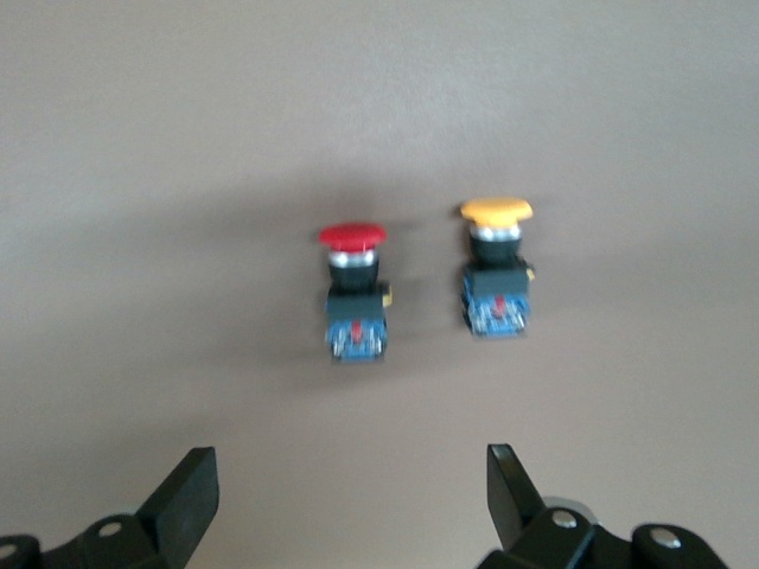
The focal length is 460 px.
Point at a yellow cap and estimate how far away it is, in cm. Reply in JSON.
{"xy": [489, 212], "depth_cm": 25.3}
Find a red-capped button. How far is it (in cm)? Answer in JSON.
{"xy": [349, 237], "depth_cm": 25.4}
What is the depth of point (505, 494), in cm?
12.4
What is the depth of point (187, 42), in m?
0.25
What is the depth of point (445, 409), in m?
0.31
